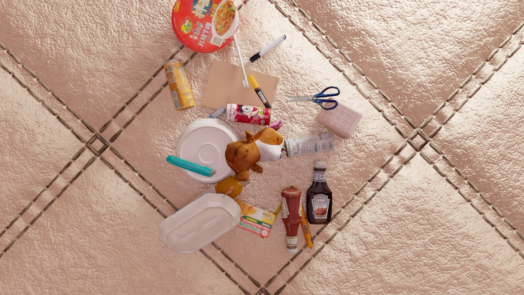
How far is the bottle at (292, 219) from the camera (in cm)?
115.5
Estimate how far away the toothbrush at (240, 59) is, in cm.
113.3
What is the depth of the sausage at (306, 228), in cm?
118.1
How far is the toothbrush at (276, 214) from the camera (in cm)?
117.7
